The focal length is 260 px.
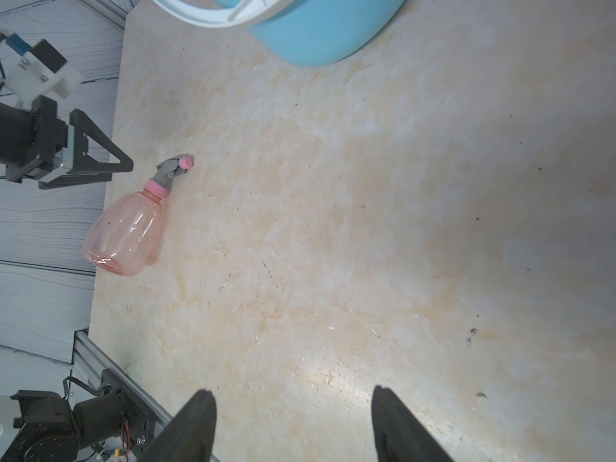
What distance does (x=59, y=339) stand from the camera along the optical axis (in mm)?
553

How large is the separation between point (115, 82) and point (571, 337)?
0.868m

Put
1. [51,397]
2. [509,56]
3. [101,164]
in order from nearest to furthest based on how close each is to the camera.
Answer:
[509,56] → [101,164] → [51,397]

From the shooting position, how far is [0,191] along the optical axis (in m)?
0.480

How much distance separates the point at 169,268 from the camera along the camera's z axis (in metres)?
0.385

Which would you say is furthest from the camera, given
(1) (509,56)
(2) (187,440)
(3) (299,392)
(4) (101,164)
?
(4) (101,164)

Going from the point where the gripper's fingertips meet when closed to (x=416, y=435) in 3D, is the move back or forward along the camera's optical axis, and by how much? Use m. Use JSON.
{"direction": "back", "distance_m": 0.024}

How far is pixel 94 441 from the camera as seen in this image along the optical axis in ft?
1.105

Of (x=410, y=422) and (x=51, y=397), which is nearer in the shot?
(x=410, y=422)

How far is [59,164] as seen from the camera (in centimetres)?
25.6

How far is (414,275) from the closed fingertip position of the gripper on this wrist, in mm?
131

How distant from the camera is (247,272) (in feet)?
0.946

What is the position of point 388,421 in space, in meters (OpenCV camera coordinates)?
(0.024, 0.053, 0.075)

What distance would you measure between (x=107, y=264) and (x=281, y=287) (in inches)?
11.01

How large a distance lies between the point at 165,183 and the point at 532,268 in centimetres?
43.4

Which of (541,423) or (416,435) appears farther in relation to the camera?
(541,423)

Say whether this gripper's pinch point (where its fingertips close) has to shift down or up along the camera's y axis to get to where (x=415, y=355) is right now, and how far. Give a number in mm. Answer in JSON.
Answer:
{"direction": "down", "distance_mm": 28}

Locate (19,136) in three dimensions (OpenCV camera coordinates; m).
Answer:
(-0.279, -0.085, 0.240)

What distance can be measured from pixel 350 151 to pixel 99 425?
484 millimetres

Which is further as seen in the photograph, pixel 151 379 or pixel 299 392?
pixel 151 379

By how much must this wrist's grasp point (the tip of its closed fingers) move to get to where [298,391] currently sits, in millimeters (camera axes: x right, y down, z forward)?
(-4, 84, 143)

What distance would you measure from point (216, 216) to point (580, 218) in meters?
0.325

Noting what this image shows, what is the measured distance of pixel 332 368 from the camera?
0.720 ft

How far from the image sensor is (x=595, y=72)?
0.156 meters

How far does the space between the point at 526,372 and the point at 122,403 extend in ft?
1.663

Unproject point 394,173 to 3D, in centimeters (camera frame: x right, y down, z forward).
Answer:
(6.7, -4.1, 20.9)

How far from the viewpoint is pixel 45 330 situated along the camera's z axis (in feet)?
1.753
